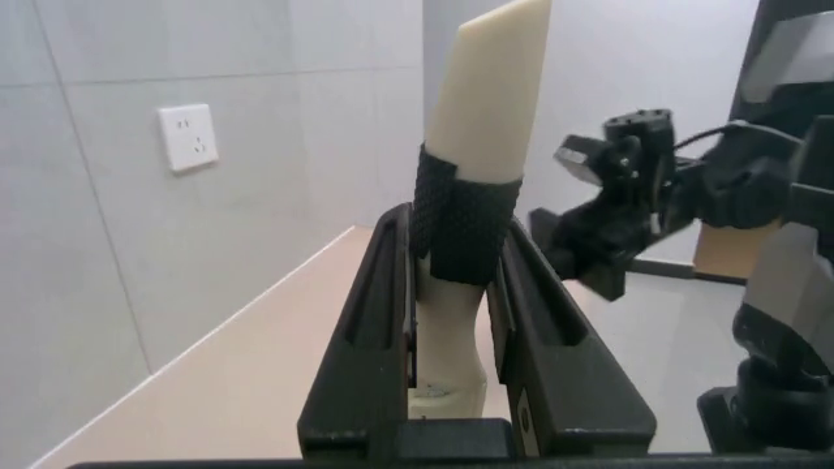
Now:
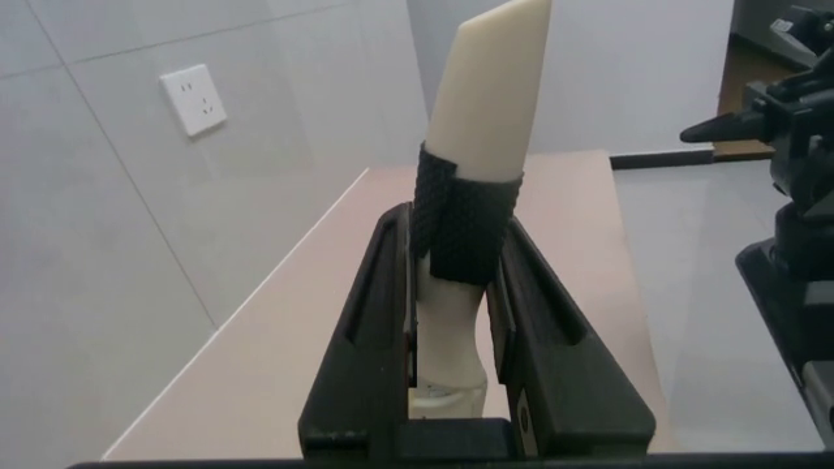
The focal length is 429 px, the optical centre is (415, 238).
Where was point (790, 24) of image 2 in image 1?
moved
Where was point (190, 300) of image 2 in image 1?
[130, 338]
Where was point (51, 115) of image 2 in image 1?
[30, 131]
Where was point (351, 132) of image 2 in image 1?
[343, 189]
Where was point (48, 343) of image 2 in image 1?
out of view
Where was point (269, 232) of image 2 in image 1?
[235, 277]
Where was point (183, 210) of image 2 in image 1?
[147, 243]
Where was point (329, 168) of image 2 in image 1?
[313, 221]
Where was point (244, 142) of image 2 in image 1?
[230, 184]
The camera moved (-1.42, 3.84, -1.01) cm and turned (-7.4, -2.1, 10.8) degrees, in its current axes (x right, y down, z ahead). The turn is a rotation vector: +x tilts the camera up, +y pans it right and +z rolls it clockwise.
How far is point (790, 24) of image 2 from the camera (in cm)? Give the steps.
In image 1: it moved, so can't triangulate
Depth ≈ 39.8 cm
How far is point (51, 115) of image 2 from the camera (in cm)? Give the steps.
In image 1: (30, 131)
Lens distortion: small
With the camera's turn undone = (30, 131) rotated by (7.4, 2.1, -10.8) degrees = (29, 149)
Shift in y = 149 − 115 = 34 px
Pixels from centre = 149 − 238 = -89 px
Depth = (focal length × move down − pixels from centre × move ahead) / shift = (429 × 3.84 − (-89) × (-1.01)) / 34 = (1647.36 − 89.89) / 34 = 1557.47 / 34 = 45.8 cm
